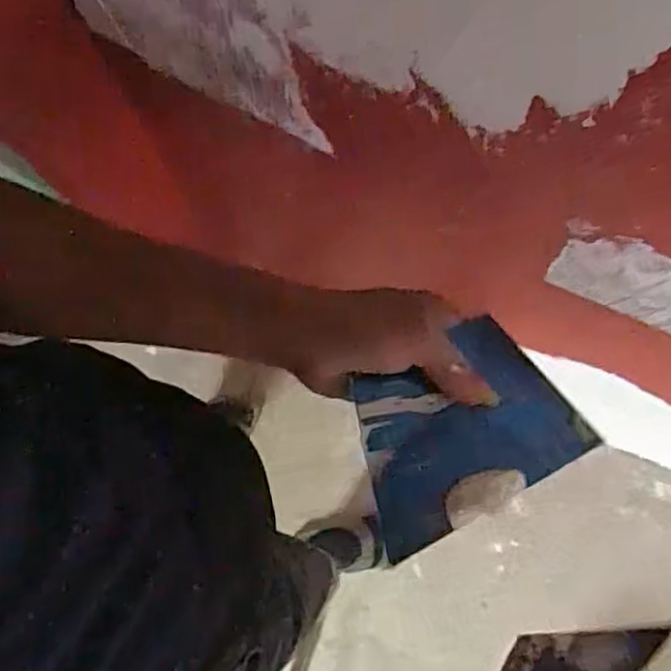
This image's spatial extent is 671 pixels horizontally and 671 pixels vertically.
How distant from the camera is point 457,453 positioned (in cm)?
37.5

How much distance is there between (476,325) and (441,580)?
101.4 centimetres

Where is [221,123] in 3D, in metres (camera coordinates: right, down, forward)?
(-0.084, -0.156, 0.481)

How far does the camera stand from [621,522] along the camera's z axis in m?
1.285

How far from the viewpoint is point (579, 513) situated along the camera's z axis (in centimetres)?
128.9

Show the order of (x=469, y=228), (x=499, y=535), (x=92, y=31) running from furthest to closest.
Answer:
1. (x=499, y=535)
2. (x=469, y=228)
3. (x=92, y=31)

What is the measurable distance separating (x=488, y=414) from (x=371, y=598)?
3.372 feet

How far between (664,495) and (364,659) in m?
0.649

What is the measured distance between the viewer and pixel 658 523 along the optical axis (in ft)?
4.211

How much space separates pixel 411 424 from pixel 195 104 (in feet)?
0.900

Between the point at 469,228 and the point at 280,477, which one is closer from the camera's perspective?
the point at 469,228

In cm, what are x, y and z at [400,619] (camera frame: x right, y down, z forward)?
(12.2, 52.7, 127.6)

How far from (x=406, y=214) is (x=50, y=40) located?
28.0 cm

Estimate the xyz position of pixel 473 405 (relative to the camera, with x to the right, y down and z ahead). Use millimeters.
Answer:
(79, 39, 381)

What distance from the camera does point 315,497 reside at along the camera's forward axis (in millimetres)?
1306

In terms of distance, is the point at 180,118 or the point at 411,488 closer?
the point at 411,488

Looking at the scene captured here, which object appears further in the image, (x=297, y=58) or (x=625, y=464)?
(x=625, y=464)

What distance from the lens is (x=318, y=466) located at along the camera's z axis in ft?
4.325

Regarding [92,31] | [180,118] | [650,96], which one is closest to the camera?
[650,96]

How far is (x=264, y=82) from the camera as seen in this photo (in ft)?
1.335

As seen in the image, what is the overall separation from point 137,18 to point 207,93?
74 millimetres

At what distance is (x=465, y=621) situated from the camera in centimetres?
124.8

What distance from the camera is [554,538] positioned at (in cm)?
128.2
